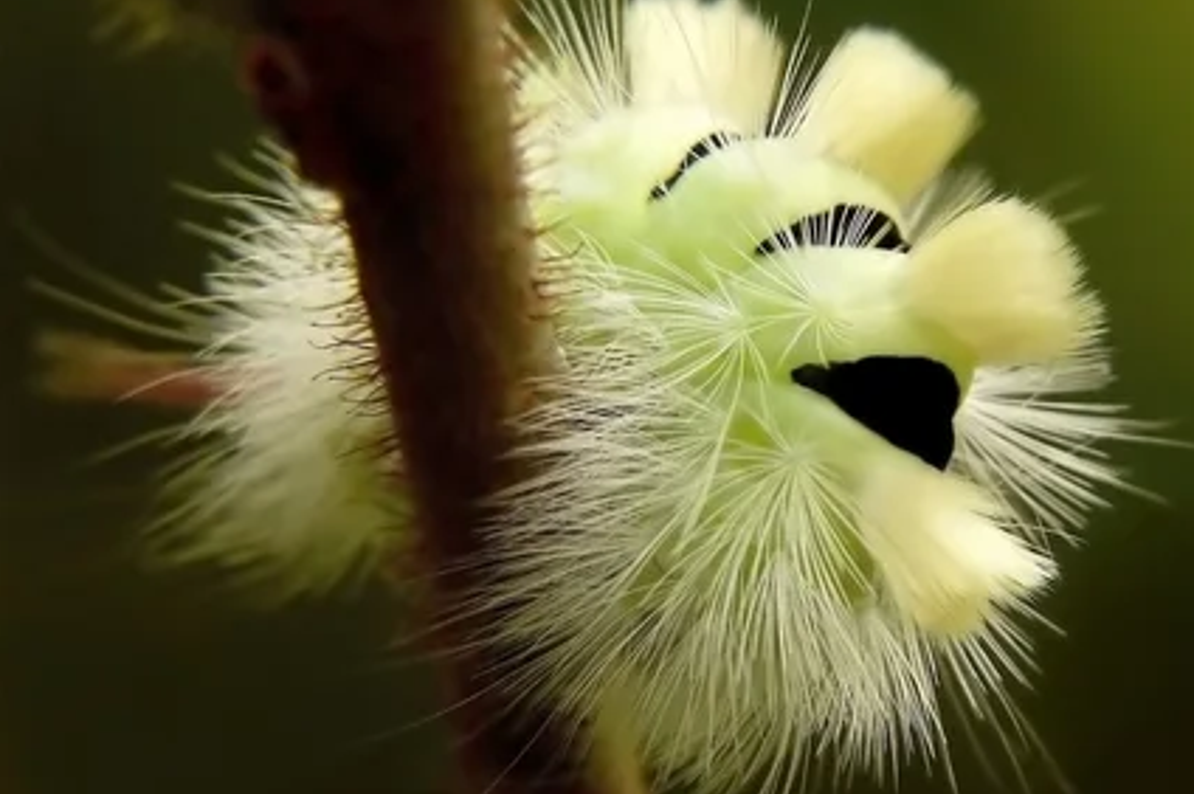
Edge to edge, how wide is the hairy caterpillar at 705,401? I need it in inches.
roughly 0.6 in
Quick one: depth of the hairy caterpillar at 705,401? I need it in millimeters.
Somewhere near 64 mm.
